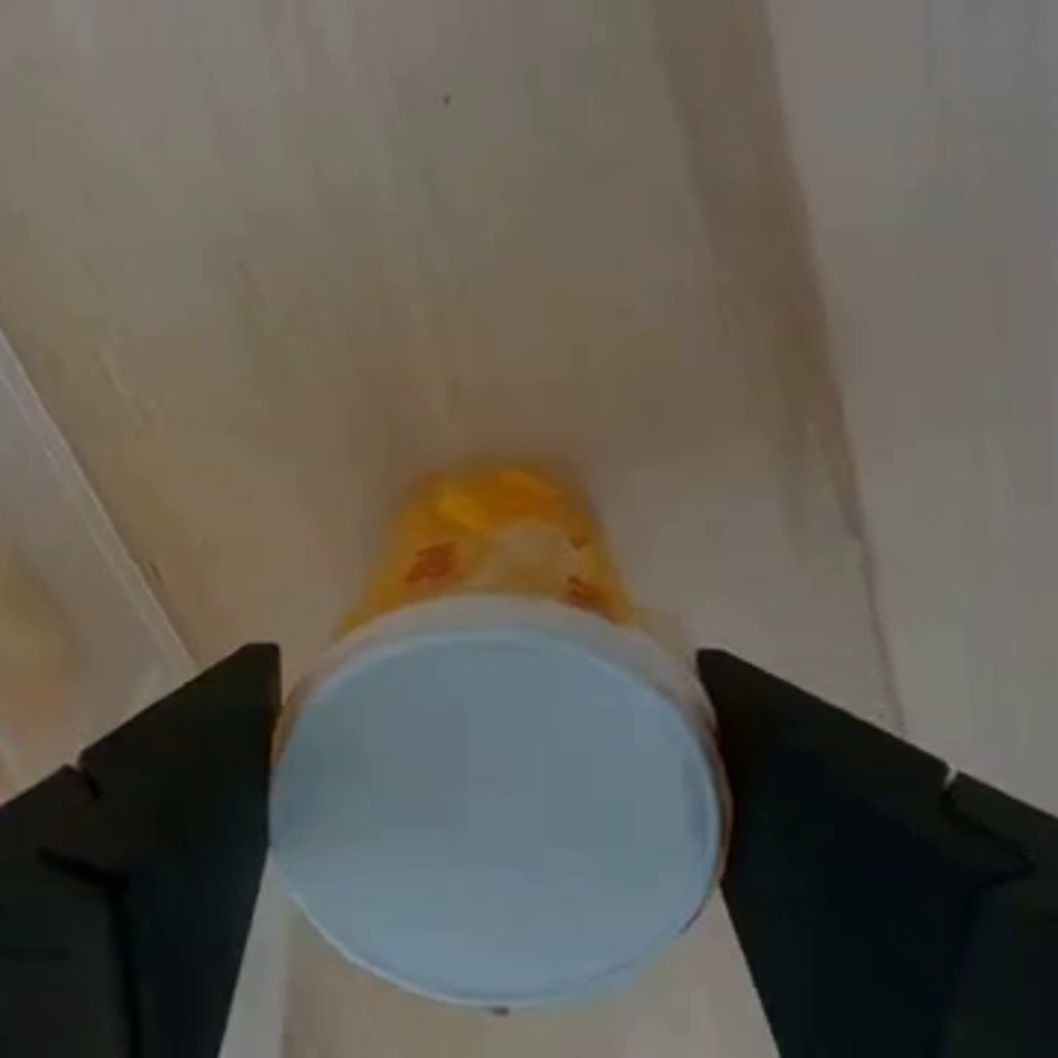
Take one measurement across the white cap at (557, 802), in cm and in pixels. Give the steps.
Physical span ≈ 4.3 cm
Opposite edges: (271, 802), (718, 802)
Span in the image = 718 - 271 = 447 px
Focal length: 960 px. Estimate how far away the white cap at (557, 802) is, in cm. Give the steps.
Depth = focal length * physical span / span in the image = 960 * 4.3 / 447 = 9.2 cm
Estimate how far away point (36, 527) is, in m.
0.164
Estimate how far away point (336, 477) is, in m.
0.157
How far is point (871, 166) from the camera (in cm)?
13.3
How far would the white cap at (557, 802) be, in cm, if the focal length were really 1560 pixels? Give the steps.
Depth = focal length * physical span / span in the image = 1560 * 4.3 / 447 = 15.0 cm
